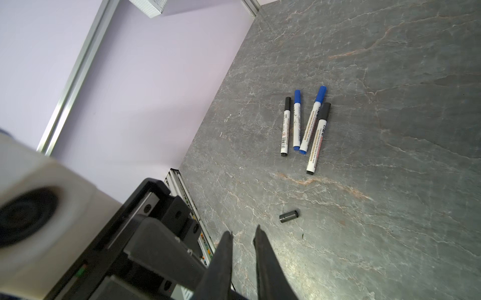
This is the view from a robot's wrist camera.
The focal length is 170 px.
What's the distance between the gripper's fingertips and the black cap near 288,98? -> Roughly 363 mm
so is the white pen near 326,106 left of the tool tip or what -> No
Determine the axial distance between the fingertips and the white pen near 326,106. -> Roughly 264 mm
